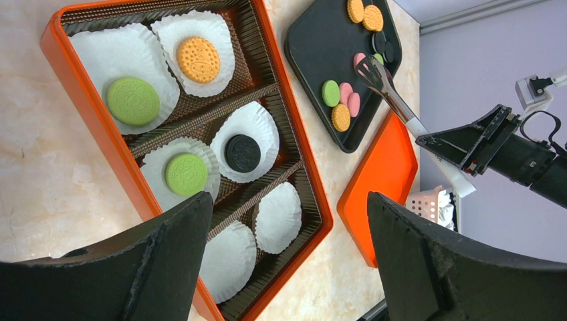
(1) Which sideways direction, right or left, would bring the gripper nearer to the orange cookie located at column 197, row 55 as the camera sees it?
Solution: left
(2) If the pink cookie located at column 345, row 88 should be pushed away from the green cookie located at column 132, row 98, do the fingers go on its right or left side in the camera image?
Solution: left
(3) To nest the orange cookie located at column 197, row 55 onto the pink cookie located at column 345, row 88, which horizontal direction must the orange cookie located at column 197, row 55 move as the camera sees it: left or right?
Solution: right
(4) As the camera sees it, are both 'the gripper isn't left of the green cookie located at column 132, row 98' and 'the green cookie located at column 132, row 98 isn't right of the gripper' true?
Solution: yes
